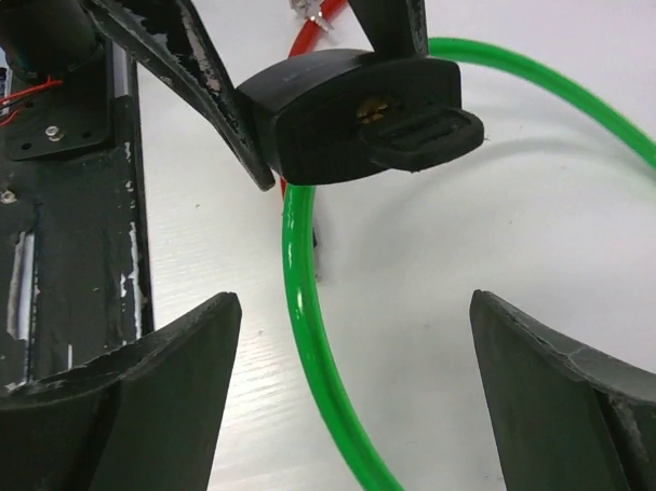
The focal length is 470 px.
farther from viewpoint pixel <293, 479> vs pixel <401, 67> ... pixel <293, 479>
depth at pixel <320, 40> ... 38.5 cm
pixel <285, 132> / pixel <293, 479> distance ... 18.5 cm
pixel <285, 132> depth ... 11.7 cm
